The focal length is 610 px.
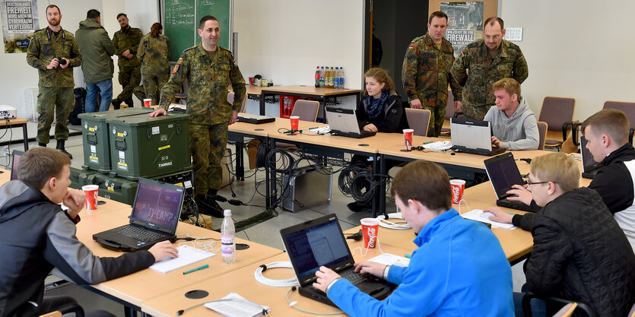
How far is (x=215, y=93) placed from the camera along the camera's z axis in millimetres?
5156

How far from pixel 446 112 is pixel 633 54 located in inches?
85.9

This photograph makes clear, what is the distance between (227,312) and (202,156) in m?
3.23

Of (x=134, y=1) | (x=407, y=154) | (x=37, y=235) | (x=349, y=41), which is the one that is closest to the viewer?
(x=37, y=235)

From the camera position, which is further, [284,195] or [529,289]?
[284,195]

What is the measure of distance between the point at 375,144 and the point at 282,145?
1.55 meters

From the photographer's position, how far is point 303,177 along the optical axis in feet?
18.3

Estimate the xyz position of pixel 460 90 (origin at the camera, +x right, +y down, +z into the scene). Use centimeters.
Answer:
(158, -76, 678)

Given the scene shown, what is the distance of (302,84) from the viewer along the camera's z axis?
9688 millimetres

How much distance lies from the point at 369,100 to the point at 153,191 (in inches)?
115

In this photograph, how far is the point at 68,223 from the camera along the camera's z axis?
91.2 inches

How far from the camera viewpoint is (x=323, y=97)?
849 centimetres

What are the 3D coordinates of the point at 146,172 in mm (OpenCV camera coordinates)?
(-1234, 104, 4422)

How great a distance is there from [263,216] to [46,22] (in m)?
6.53

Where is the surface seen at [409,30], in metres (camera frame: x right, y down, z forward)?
(1.54, -2.14, 10.27)

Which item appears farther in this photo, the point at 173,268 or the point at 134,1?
the point at 134,1

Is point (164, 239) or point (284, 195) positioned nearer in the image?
point (164, 239)

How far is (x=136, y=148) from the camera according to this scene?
4344mm

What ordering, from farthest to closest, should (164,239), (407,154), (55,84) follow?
(55,84), (407,154), (164,239)

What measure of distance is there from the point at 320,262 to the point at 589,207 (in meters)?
1.04

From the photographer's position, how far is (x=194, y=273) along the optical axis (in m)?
2.45

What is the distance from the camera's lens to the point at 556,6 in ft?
23.6

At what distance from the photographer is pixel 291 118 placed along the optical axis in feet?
18.6
